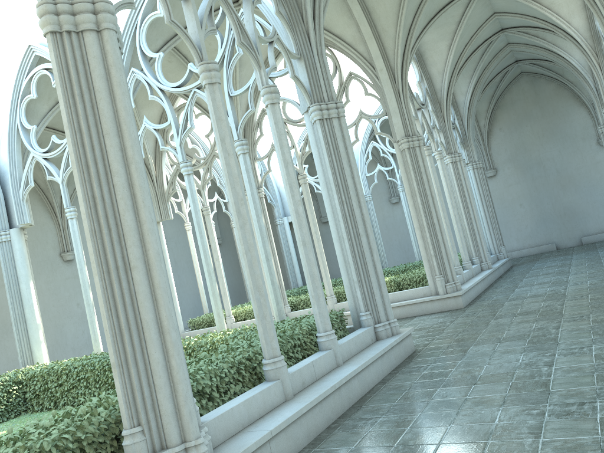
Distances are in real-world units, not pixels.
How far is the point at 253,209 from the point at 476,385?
4.75m

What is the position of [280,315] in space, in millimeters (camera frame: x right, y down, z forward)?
(-364, 1509, 8834)

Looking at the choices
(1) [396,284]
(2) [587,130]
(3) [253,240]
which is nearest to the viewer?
(3) [253,240]

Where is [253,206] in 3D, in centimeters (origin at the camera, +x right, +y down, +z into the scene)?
(-82, -34, 897)

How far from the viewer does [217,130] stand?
5.64 metres

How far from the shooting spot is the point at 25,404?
10.6 metres

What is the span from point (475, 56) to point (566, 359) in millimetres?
14676

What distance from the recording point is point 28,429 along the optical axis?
4.07 meters

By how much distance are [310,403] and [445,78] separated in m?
13.2

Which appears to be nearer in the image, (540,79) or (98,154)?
(98,154)

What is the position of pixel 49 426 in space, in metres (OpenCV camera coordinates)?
(-1.87, 1.48, 3.88)

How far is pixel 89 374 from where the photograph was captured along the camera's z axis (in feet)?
31.3

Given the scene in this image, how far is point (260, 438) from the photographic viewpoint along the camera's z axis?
433cm

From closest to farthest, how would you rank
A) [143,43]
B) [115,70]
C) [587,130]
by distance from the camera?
[115,70] → [143,43] → [587,130]

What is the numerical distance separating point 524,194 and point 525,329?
654 inches

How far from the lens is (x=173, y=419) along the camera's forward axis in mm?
3853

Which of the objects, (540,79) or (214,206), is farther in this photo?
(540,79)

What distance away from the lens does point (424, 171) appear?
1216 centimetres

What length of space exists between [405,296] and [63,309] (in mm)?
11786

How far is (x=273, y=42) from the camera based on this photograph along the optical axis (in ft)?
24.4

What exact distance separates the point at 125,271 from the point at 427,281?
9973 millimetres

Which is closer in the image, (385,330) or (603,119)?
(385,330)

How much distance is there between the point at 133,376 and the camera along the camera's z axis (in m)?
3.80
